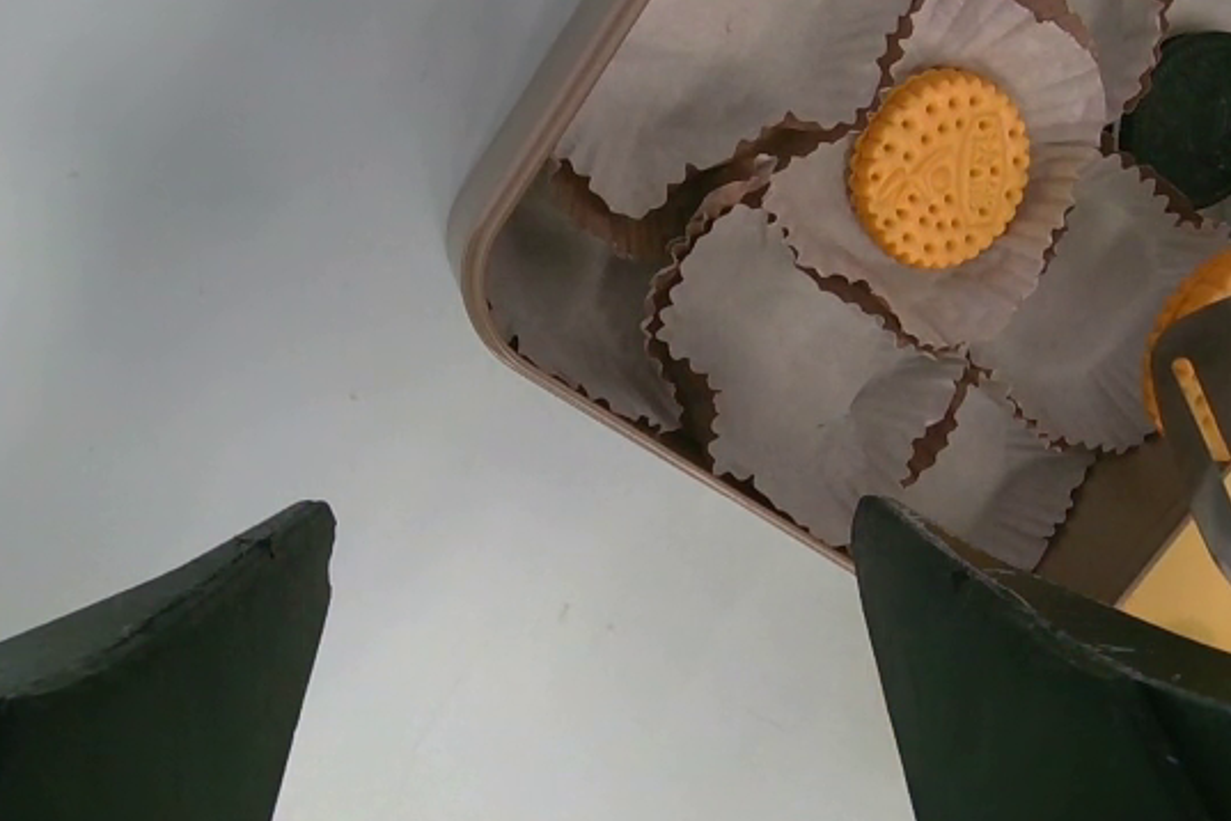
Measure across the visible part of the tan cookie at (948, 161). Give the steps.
Physical size: about 4.7 cm
Edge pixels: (872, 237), (1010, 100)
Size in the image = sqrt((1010 - 872)^2 + (237 - 100)^2) = 194 px
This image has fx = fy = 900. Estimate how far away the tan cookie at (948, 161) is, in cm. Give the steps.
Depth = focal length * physical size / size in the image = 900 * 4.7 / 194 = 21.8 cm
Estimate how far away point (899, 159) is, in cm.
22.1
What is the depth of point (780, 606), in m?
0.271
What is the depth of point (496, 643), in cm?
25.4
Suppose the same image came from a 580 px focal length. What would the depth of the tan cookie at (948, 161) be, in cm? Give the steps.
Depth = focal length * physical size / size in the image = 580 * 4.7 / 194 = 14.1 cm
